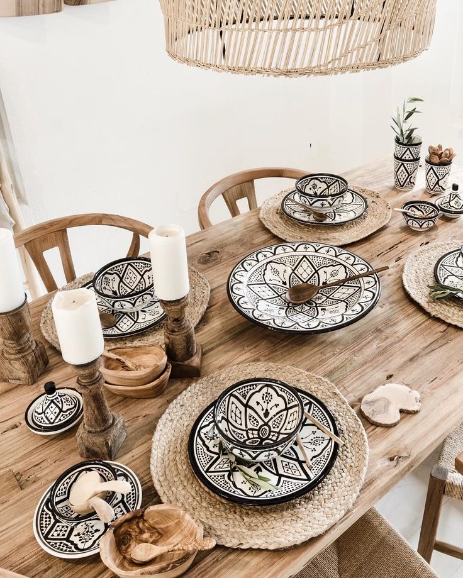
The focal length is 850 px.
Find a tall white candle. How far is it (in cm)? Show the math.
Location: (78, 326)
Edge pixels: (72, 290), (85, 363)
Size in pixels = sqrt((85 - 72)^2 + (363 - 290)^2) = 74 px
True size: about 12.1 cm
Distance from the camera = focal length * true size / size in pixels = 850 * 12.1 / 74 = 139.0 cm
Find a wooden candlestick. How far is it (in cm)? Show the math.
Location: (97, 416)
Edge pixels: (88, 363), (104, 459)
Size in pixels = sqrt((104 - 88)^2 + (459 - 363)^2) = 97 px
True size: about 16.9 cm
Distance from the camera = focal length * true size / size in pixels = 850 * 16.9 / 97 = 148.1 cm
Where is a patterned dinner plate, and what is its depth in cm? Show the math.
Location: (297, 268)
Edge pixels: (227, 285), (380, 289)
Size in pixels = sqrt((380 - 227)^2 + (289 - 285)^2) = 153 px
True size: about 33.9 cm
Distance from the camera = focal length * true size / size in pixels = 850 * 33.9 / 153 = 188.3 cm
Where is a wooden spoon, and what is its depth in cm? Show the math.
Location: (312, 290)
Edge pixels: (286, 297), (388, 267)
Size in pixels = sqrt((388 - 286)^2 + (297 - 267)^2) = 106 px
True size: about 23.3 cm
Distance from the camera = focal length * true size / size in pixels = 850 * 23.3 / 106 = 186.8 cm
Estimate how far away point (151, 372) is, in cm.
159.8
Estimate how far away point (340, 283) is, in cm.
186.8
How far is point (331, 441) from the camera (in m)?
1.47
